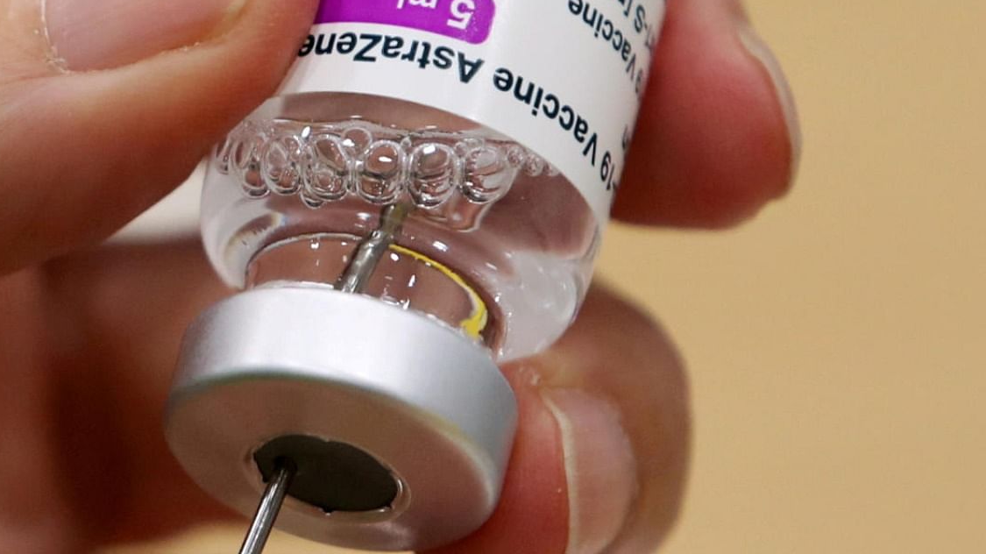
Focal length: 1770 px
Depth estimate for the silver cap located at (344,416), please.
10 cm

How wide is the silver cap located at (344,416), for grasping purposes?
2 cm

